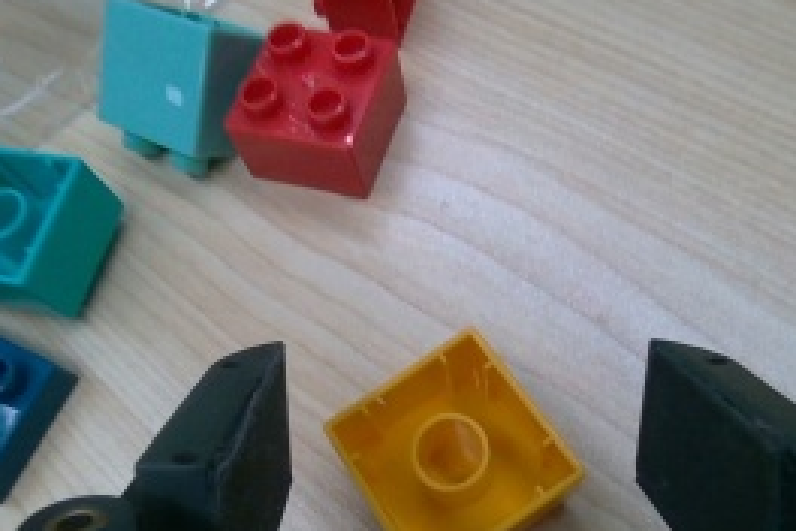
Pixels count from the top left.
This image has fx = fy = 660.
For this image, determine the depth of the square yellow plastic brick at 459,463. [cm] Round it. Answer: I'd say 11 cm.
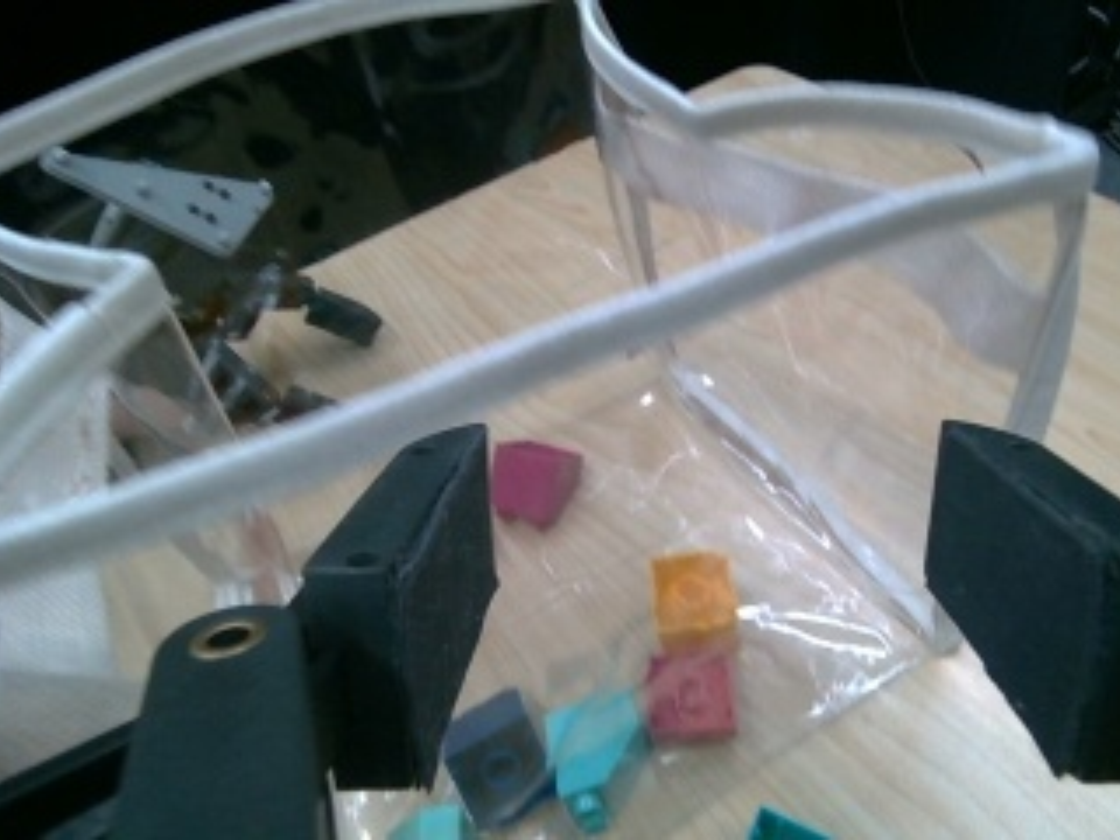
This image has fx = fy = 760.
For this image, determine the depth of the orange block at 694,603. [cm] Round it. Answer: I'd say 30 cm.
